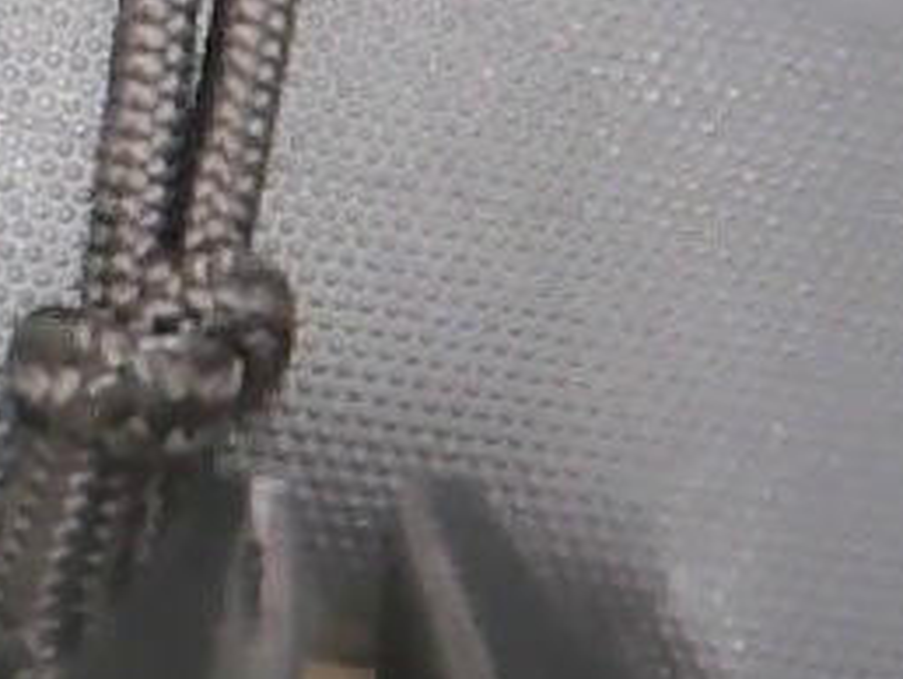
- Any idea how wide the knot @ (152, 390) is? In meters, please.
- 0.011 meters
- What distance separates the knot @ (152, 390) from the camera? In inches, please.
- 4.9 inches
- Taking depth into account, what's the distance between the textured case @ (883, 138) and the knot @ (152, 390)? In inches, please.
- 2.6 inches
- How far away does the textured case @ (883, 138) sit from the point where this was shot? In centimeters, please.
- 14.7 centimeters
